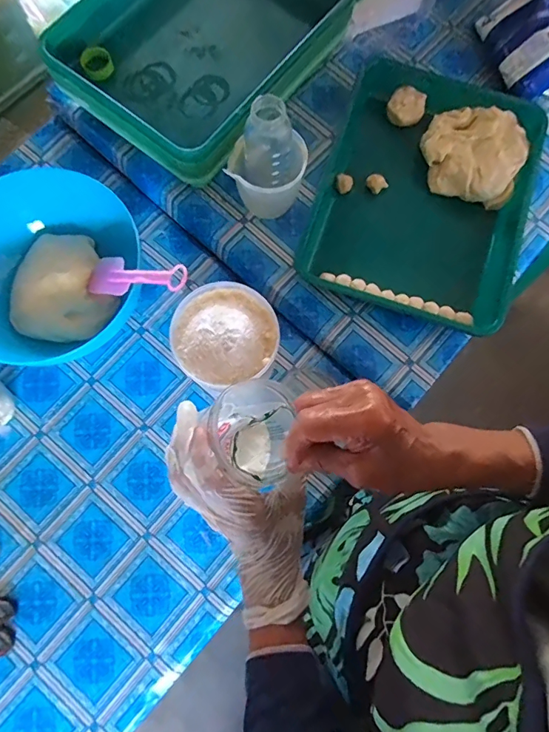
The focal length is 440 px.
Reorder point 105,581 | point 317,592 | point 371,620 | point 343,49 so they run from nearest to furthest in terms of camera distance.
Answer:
point 371,620, point 317,592, point 105,581, point 343,49

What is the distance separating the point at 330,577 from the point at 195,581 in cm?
17.8

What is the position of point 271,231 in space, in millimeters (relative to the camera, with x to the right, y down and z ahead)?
(-5, -186, 605)

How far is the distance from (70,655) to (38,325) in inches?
15.71

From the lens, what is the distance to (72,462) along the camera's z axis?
0.57 m

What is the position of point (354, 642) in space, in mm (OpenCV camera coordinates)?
(67, 229, 364)

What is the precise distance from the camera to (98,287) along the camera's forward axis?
1.806 feet

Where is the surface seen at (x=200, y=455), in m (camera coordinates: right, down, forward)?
(-0.056, 0.068, 0.332)

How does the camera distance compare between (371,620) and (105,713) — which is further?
(105,713)

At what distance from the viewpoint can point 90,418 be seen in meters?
0.58

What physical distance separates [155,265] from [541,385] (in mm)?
1296

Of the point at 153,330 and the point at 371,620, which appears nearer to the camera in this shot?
the point at 371,620

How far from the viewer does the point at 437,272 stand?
648mm

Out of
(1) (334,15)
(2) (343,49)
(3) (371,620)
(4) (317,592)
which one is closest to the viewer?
(3) (371,620)

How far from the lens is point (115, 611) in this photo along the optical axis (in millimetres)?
532

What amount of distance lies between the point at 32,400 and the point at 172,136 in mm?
396

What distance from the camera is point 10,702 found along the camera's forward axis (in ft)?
1.67

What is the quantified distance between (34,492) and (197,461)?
34.9 centimetres

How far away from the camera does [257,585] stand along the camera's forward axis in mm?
369

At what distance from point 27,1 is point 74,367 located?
1.19m

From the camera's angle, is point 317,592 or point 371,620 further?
point 317,592

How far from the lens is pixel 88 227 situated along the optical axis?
586 millimetres

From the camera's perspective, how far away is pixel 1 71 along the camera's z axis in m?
1.11
